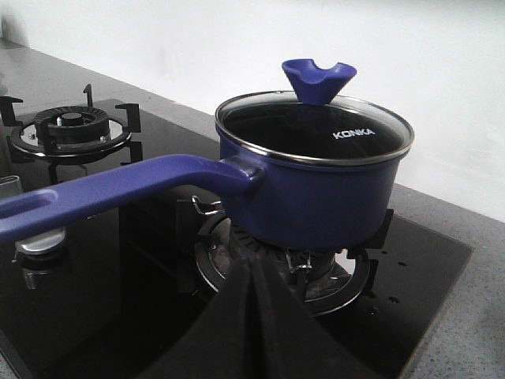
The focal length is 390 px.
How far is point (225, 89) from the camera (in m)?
0.748
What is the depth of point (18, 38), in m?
1.204
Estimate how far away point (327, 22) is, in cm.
58.4
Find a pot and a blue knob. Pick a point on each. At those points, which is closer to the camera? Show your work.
Pot: pixel (302, 177), depth ≈ 27.7 cm
Blue knob: pixel (316, 86), depth ≈ 31.7 cm
Comparison: 27.7 < 31.7
Closer to the camera: pot
